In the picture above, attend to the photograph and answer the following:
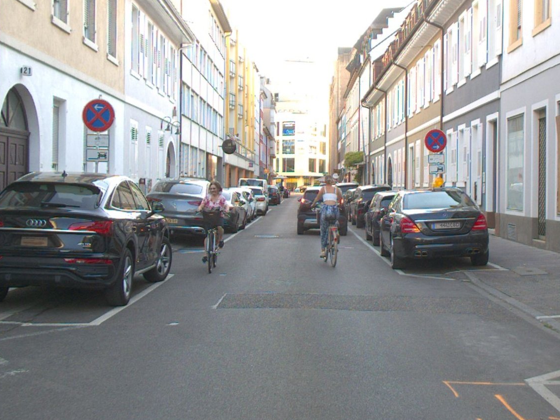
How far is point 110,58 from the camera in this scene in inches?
958

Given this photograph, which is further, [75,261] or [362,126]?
[362,126]

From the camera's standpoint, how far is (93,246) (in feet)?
31.9

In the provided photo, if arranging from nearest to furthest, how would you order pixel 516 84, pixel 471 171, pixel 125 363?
pixel 125 363
pixel 516 84
pixel 471 171

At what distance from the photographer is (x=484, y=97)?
80.6 ft

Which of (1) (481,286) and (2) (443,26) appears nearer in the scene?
(1) (481,286)

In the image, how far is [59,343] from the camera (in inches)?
315

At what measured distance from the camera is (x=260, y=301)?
10760 millimetres

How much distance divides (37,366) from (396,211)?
10462 millimetres

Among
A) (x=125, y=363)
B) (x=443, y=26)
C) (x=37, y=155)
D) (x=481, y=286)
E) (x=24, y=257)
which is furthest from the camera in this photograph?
(x=443, y=26)

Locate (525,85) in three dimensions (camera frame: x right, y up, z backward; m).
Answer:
(6.27, 3.02, -20.03)

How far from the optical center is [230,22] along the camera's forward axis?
6410 centimetres

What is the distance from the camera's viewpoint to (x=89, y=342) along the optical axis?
26.5ft

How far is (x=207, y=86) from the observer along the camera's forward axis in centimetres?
4825

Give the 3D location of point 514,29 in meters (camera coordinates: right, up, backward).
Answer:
(6.46, 4.76, -21.62)

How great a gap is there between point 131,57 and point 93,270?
18.9 metres

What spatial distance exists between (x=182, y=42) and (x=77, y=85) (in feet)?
54.2

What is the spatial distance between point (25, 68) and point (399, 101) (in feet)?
107

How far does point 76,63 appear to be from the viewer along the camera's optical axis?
2095 centimetres

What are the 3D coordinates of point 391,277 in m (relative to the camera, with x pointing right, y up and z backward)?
(1.98, -1.13, -14.17)

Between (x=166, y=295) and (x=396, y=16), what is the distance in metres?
57.5

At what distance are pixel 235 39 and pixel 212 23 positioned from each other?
22504 millimetres

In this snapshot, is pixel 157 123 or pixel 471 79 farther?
pixel 157 123
